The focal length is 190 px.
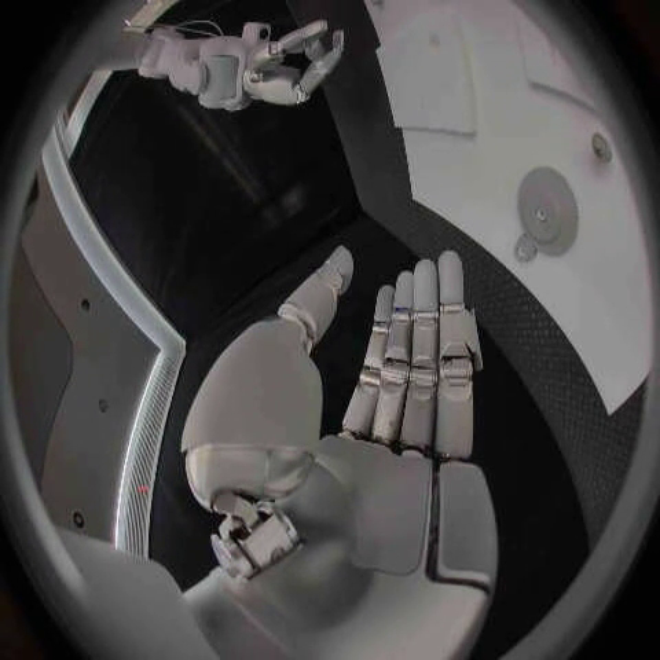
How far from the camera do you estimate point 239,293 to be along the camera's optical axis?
146.0 centimetres

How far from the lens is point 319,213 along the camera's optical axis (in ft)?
3.953

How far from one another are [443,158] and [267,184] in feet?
3.592

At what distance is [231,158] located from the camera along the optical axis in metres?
0.793

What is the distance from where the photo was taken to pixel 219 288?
1357 millimetres

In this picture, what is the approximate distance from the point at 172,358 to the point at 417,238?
203.6 centimetres

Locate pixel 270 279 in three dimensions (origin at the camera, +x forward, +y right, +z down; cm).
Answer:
(146.4, -51.2, -33.8)

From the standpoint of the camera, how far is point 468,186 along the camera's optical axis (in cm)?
16.2

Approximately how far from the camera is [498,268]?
0.170 metres

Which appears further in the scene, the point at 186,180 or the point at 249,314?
the point at 249,314

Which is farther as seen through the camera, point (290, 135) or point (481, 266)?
point (290, 135)

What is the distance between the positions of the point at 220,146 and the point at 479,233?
3.898 feet

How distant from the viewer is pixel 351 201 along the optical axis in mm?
1197

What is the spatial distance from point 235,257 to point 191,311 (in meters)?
0.646

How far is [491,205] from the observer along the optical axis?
0.465 ft

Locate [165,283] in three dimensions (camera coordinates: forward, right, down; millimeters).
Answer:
(1141, -1342, -307)

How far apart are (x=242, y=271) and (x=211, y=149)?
0.753 meters

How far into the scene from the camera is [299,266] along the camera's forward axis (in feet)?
4.527

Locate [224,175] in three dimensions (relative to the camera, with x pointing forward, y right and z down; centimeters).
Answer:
(84.2, -62.5, -72.3)

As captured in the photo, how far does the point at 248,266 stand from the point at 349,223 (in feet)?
2.637

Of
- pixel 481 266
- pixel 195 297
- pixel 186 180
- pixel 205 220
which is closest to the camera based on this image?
pixel 481 266

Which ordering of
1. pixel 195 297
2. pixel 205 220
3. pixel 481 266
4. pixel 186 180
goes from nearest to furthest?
pixel 481 266
pixel 186 180
pixel 205 220
pixel 195 297

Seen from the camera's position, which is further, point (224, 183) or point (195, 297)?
point (195, 297)
